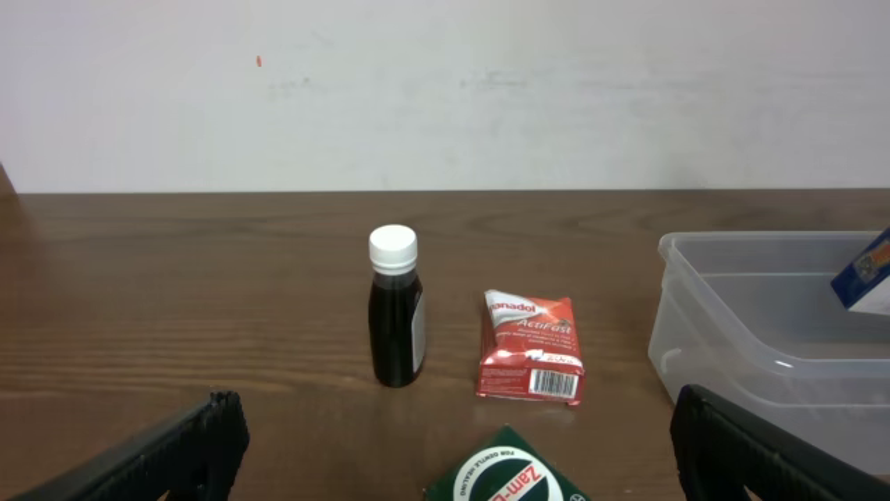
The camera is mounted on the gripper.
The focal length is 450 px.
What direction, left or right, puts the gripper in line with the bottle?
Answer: left
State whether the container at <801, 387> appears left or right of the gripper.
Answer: right
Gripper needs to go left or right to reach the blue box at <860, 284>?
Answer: right
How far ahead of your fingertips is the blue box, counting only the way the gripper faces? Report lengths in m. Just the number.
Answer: 0.194
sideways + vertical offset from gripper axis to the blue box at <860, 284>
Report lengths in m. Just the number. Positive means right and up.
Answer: (0.282, -0.082)
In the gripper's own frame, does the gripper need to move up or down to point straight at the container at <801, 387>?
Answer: down
